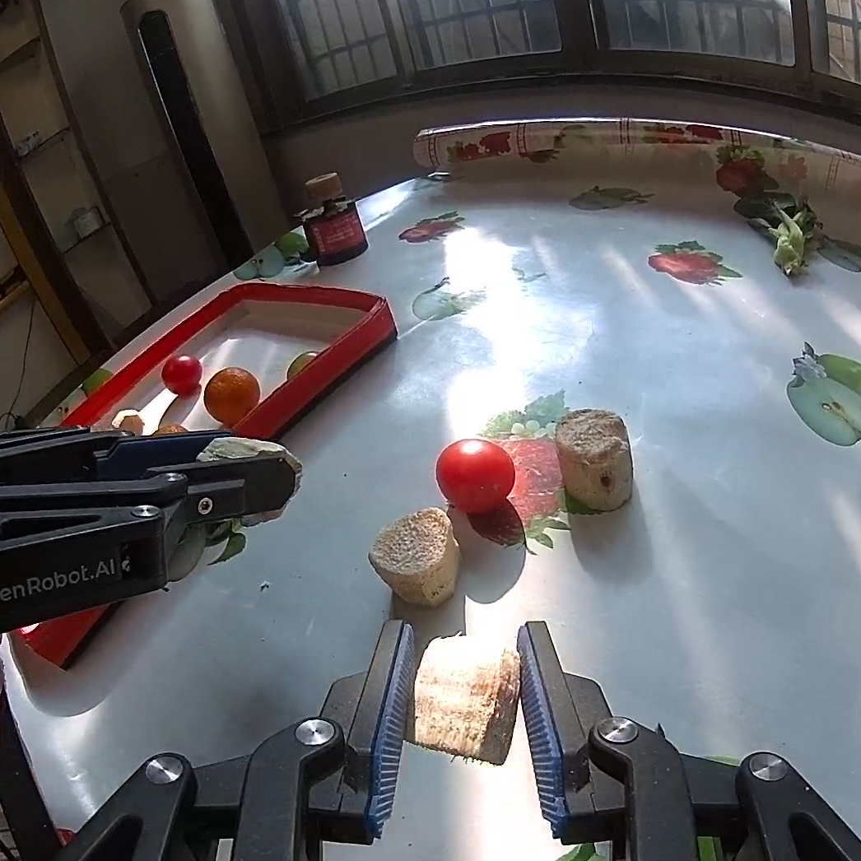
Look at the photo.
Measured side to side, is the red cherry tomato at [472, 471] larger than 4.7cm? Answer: no
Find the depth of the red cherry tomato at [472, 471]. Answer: 20.3cm
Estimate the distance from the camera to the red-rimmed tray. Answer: 39.3cm
